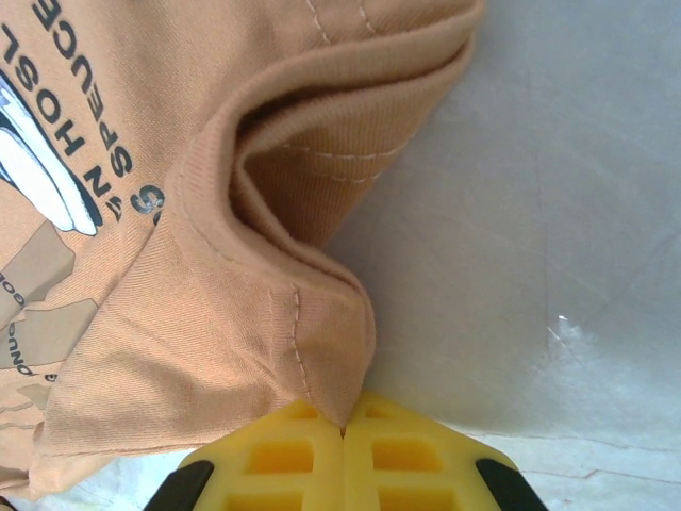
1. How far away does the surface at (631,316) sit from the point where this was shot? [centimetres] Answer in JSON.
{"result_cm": 6.3}
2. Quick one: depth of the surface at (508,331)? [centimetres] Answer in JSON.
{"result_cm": 7.2}
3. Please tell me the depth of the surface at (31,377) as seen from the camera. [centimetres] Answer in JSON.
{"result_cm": 14.3}
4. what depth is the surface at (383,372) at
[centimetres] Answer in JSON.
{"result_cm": 8.9}
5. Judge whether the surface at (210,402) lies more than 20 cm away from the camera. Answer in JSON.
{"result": false}
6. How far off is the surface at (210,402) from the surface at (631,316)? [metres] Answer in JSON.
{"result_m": 0.093}
